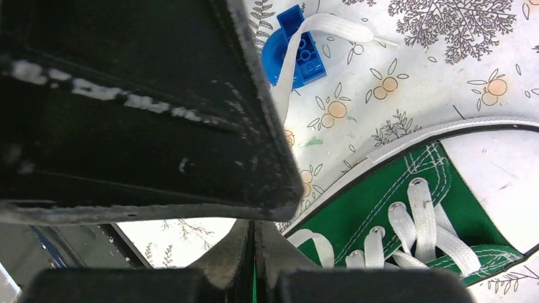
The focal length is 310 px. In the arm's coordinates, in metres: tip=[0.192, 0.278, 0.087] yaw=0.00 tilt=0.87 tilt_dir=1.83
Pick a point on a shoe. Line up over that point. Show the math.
Shoe: at (441, 204)
Spot straight below the gripper: (289, 195)
Error right in the image ≈ 0.089 m
Error up in the image ≈ 0.002 m
Image right, in the arm's axes = (cos(yaw), sin(yaw)) = (cos(0.00), sin(0.00)) = (1.000, 0.000)
Image up, in the arm's axes = (-sin(yaw), cos(yaw)) = (0.000, 1.000)
Move = error right × image right + error up × image up = 0.089 × (1.000, 0.000) + 0.002 × (0.000, 1.000) = (0.089, 0.002) m
Goal = tip + move = (0.192, 0.278) + (0.089, 0.002) = (0.281, 0.280) m
Distance to move = √(0.089² + 0.002²) = 0.089 m
Lined up before the move (within 0.02 m)? 0.089 ≥ 0.02, so no
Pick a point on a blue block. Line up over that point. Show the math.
Blue block: at (310, 71)
Spot straight below the gripper: (289, 195)
Error right in the image ≈ 0.018 m
Error up in the image ≈ 0.083 m
Image right, in the arm's axes = (cos(yaw), sin(yaw)) = (cos(0.00), sin(0.00)) = (1.000, 0.000)
Image up, in the arm's axes = (-sin(yaw), cos(yaw)) = (0.000, 1.000)
Move = error right × image right + error up × image up = 0.018 × (1.000, 0.000) + 0.083 × (0.000, 1.000) = (0.018, 0.083) m
Goal = tip + move = (0.192, 0.278) + (0.018, 0.083) = (0.210, 0.361) m
Distance to move = √(0.018² + 0.083²) = 0.085 m
Lined up before the move (within 0.02 m)? 0.085 ≥ 0.02, so no
